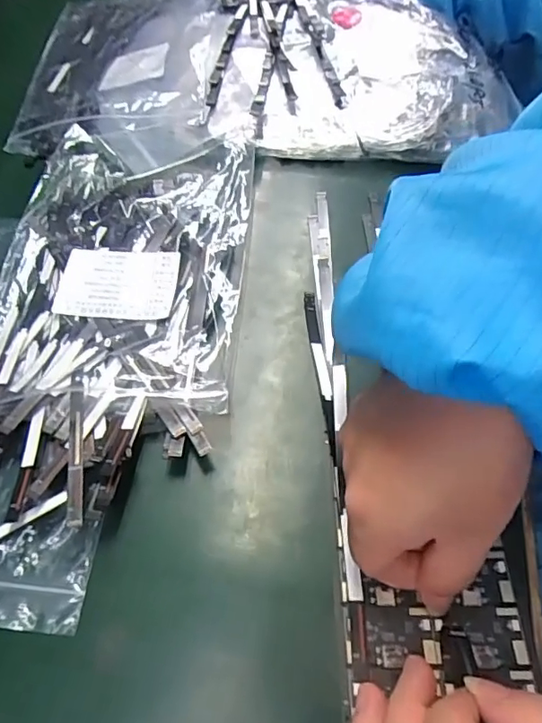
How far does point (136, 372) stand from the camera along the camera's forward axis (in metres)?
0.28

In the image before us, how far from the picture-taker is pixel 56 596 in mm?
234

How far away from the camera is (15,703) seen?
0.21m

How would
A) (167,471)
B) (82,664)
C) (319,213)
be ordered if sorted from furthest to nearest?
(319,213), (167,471), (82,664)

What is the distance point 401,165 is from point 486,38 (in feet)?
0.65

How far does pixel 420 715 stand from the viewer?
0.609 ft

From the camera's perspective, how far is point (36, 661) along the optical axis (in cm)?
22.2

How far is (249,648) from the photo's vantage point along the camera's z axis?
230 mm

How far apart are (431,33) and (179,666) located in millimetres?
473

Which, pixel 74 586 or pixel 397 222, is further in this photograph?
pixel 74 586

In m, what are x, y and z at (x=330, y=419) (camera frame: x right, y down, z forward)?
(0.030, 0.029, 0.273)

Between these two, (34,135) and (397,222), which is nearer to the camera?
(397,222)

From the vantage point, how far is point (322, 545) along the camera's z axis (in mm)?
248

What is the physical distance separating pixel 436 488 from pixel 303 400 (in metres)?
0.10

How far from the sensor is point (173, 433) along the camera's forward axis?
0.853 ft

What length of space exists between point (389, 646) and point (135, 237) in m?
0.27

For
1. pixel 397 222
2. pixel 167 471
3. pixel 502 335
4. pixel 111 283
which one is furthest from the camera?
pixel 111 283

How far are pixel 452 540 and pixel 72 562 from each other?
164 millimetres

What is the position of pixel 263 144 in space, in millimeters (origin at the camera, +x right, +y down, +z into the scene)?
(-6, -159, 381)

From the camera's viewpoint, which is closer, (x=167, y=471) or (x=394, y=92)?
(x=167, y=471)

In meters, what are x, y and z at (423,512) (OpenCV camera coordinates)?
(0.053, 0.053, 0.190)

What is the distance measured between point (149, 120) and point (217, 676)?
0.35 metres

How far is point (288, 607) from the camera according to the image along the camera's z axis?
0.24 meters
